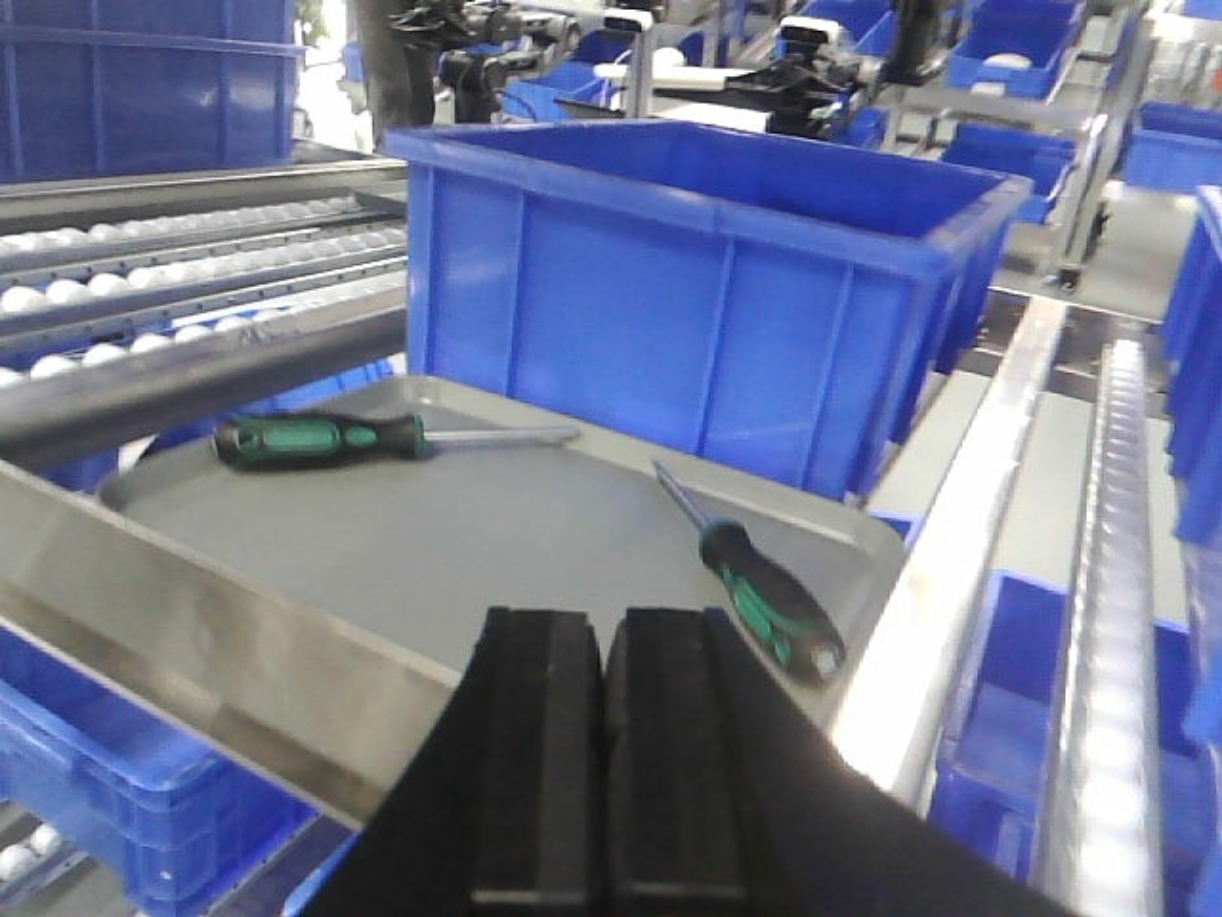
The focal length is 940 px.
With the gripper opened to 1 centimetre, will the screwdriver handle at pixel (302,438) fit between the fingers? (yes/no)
no
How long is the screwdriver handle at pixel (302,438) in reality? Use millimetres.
108 millimetres
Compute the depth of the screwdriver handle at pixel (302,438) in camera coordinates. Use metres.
0.506 metres
